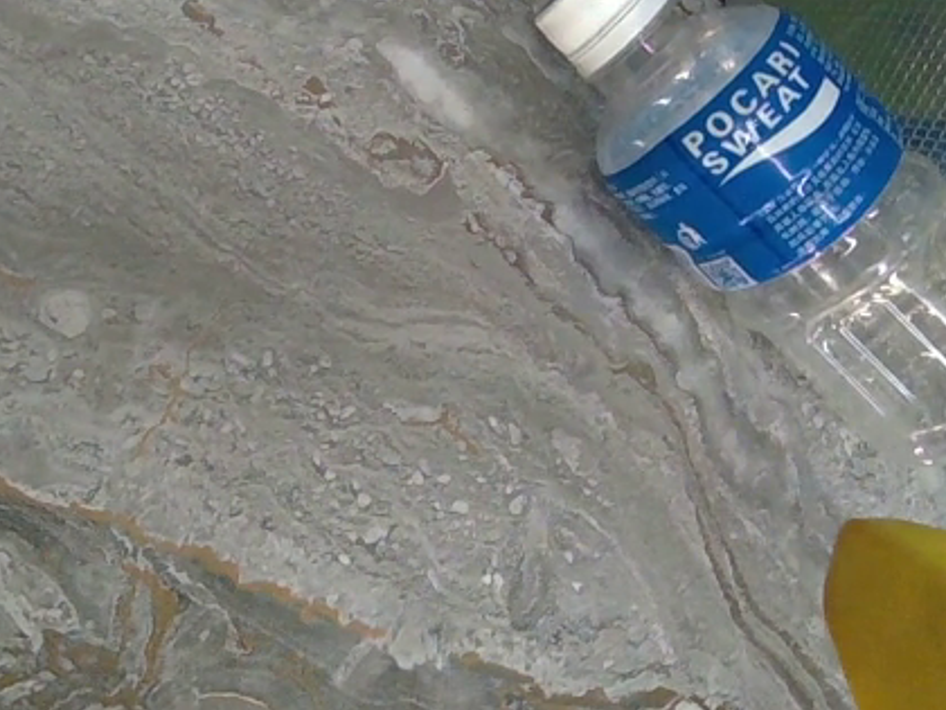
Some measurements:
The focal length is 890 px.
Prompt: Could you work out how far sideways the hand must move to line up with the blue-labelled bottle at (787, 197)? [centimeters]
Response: 9.7 cm right.

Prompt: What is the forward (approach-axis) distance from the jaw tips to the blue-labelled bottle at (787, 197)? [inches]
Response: About 5.0 in along the axis.

